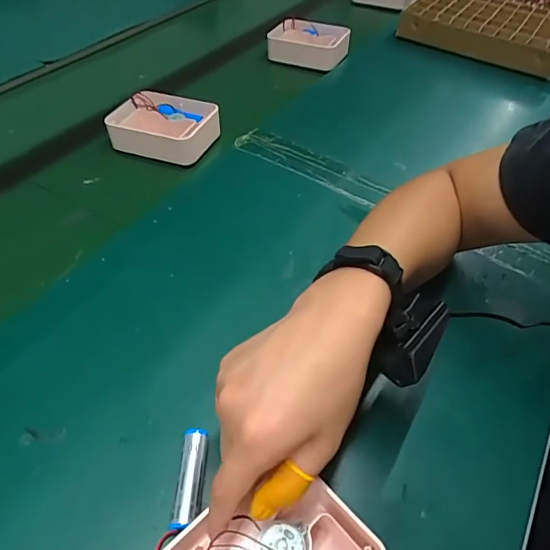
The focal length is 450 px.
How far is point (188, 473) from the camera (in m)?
0.31
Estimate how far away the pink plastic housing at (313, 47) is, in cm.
82.3
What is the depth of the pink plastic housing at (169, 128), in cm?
61.5
